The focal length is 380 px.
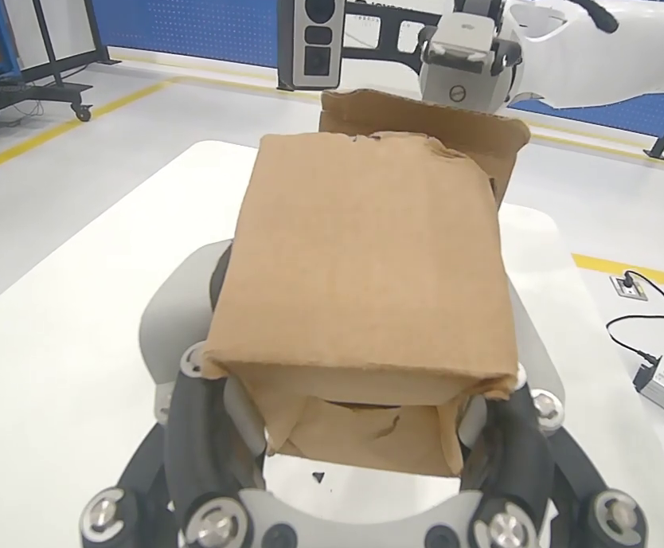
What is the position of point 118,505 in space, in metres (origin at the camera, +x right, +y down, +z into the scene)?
(-0.041, 0.045, 0.074)

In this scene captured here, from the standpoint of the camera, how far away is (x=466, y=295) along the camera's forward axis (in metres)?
0.090

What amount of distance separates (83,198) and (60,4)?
6.988 feet

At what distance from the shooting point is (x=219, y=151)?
0.617 metres

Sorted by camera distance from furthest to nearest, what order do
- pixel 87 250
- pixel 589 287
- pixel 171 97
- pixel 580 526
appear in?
1. pixel 171 97
2. pixel 589 287
3. pixel 87 250
4. pixel 580 526

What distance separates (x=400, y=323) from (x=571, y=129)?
343.9cm

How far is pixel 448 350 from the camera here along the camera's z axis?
3.26 inches

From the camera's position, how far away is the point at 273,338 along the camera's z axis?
8.7cm

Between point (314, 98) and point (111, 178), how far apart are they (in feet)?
5.554

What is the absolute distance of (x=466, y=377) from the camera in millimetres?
81

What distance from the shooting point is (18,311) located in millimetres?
340

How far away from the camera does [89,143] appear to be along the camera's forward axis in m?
1.978

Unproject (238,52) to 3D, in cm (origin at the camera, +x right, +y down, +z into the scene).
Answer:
(-70.8, -166.9, 290.2)

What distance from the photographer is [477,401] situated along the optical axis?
0.275 ft

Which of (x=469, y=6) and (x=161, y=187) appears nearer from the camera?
(x=469, y=6)

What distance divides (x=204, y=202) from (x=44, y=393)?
0.286m

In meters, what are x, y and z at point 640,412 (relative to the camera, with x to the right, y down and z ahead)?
(0.281, 0.127, 0.315)

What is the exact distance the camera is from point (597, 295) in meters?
1.377

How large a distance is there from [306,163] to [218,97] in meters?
2.970

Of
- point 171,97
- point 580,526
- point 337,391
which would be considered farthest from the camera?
point 171,97

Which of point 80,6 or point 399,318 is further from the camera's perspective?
point 80,6

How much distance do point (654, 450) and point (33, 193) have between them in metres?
2.031
